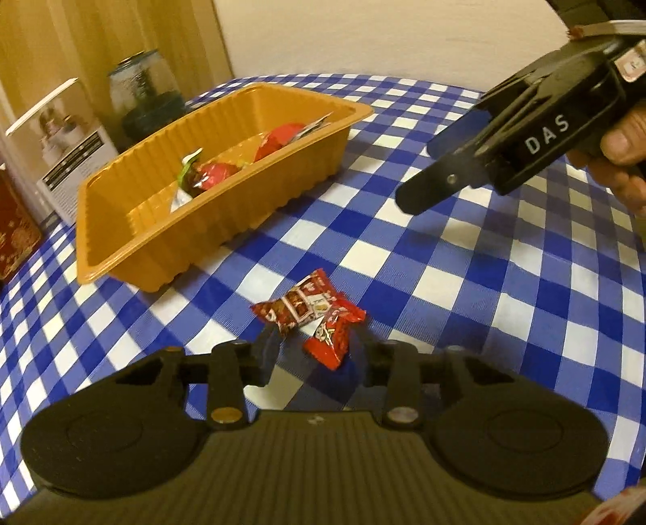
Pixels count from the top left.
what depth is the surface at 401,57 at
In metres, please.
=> About 0.439 m from the camera.
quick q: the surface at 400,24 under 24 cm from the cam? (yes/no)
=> No
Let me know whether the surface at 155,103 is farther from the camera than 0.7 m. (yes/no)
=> No
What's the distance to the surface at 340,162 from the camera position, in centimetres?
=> About 28.2 cm from the camera.
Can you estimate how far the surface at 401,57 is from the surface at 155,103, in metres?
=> The distance is about 0.436 m.
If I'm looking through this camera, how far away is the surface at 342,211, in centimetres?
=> 25.1 cm, roughly.
